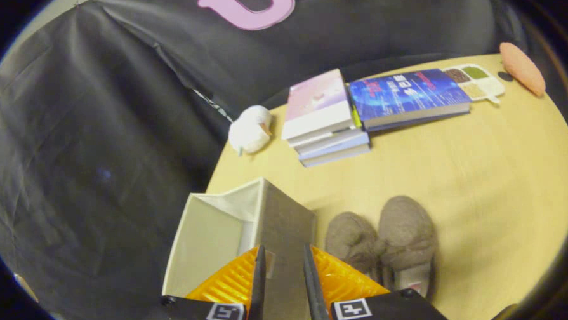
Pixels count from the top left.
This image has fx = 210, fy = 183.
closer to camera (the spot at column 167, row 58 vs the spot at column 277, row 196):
The spot at column 277, row 196
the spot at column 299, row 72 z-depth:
75.5 centimetres
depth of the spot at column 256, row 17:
55.4 centimetres
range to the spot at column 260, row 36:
62.7 centimetres
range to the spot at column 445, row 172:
27.9 centimetres
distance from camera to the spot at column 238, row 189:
30.8 centimetres
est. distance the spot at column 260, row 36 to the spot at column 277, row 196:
66.8 centimetres
